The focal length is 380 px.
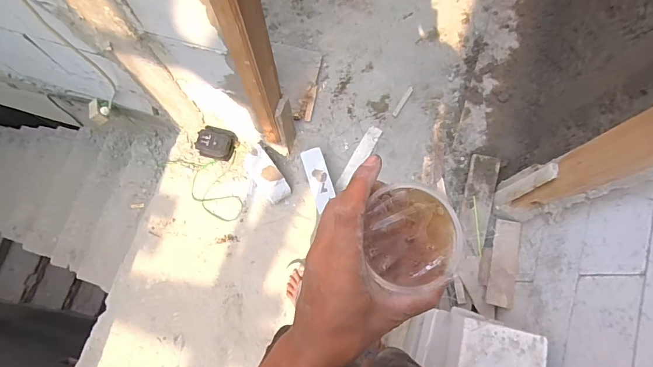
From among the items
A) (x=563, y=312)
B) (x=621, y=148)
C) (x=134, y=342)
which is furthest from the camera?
(x=134, y=342)

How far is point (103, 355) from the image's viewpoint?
1.296 m

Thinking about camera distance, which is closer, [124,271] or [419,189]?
[419,189]

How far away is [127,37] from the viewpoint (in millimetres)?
918

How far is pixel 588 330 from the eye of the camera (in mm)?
841

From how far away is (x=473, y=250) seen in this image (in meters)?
1.306

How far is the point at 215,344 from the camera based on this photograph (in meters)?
1.300

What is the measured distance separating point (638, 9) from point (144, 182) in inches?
72.52

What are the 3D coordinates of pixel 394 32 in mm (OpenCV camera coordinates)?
(291, -645, 1613)

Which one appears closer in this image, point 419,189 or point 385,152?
point 419,189

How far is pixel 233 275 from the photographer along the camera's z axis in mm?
1339

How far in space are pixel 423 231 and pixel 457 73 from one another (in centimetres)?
142.3

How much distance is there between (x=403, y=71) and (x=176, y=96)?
0.890 metres

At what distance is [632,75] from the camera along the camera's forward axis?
973 mm

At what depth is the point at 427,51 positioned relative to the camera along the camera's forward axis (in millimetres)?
1596

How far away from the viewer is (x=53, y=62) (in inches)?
51.91

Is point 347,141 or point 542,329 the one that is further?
point 347,141

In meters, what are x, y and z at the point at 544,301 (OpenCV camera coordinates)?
(0.605, 0.328, 1.046)

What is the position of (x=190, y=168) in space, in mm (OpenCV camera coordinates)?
(-525, -57, 1453)

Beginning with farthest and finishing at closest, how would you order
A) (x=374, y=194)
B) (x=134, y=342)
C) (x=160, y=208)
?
(x=160, y=208)
(x=134, y=342)
(x=374, y=194)

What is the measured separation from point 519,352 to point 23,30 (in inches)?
62.35

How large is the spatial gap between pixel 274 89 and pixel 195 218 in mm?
624

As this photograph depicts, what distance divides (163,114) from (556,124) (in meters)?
1.430
